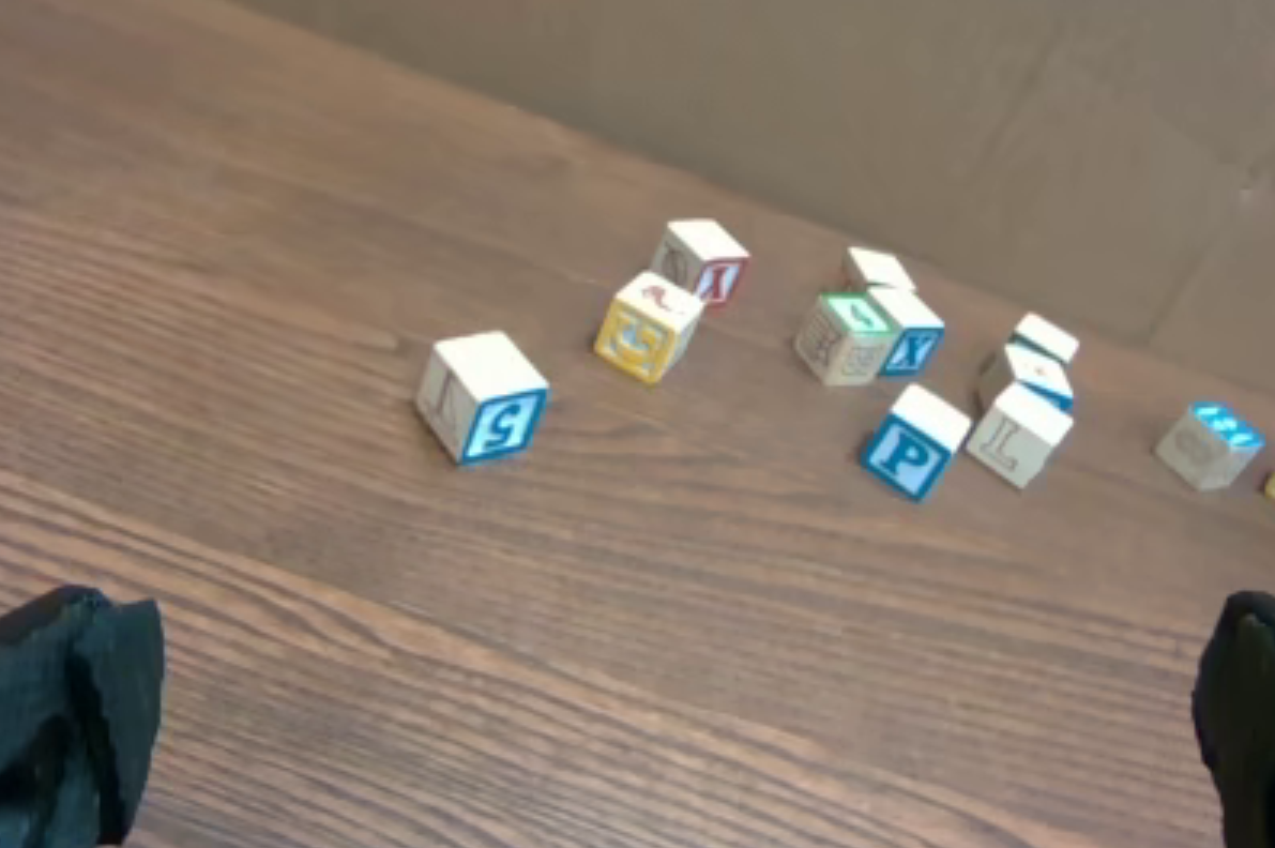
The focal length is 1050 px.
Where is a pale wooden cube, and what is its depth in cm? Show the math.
Location: (483, 396)
Opposite edges: (440, 345), (522, 448)
Size in pixels = sqrt((522 - 440)^2 + (448 - 345)^2) = 132 px
Actual size ≈ 4.6 cm
Depth = focal length * actual size / size in pixels = 1050 * 4.6 / 132 = 36.6 cm
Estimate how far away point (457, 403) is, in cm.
34.6
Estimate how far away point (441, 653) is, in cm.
28.9
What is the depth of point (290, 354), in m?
0.368
